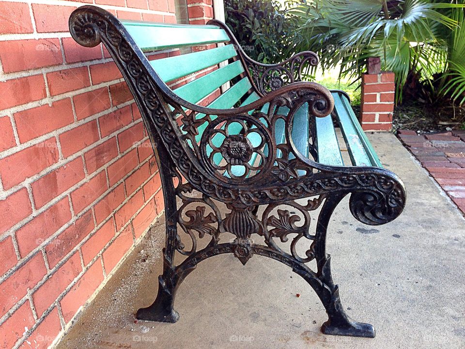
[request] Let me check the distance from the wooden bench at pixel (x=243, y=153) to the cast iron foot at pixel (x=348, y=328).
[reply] The distance is about 48 cm.
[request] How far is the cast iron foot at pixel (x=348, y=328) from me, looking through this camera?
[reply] The cast iron foot at pixel (x=348, y=328) sits about 142 cm away.
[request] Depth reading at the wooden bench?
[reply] About 133 cm from the camera.
